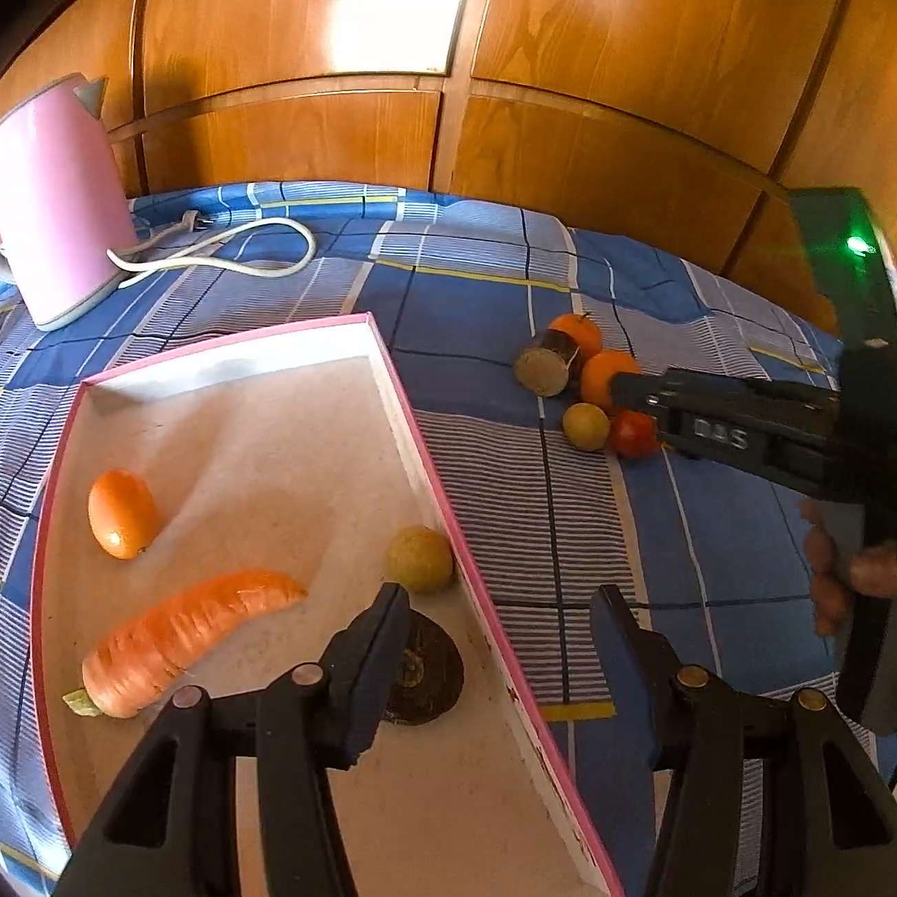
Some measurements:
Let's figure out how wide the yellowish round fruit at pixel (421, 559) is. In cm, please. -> Approx. 2.6 centimeters.
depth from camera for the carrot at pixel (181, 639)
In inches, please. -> Approx. 4.3 inches.
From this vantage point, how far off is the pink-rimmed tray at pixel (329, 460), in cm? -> Approx. 19.3 centimeters.
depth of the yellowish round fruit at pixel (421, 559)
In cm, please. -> Approx. 15.3 centimeters.
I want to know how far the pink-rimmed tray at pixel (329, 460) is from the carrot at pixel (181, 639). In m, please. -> Approx. 0.109 meters.
